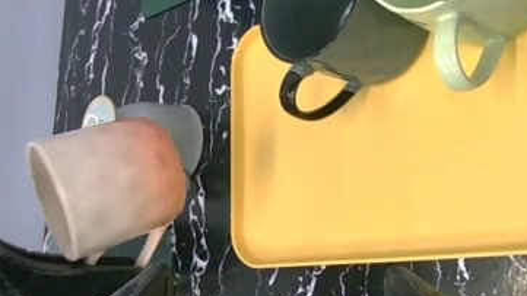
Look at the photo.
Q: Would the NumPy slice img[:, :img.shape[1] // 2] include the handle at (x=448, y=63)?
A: No
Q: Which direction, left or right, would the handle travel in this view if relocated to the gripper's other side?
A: Left
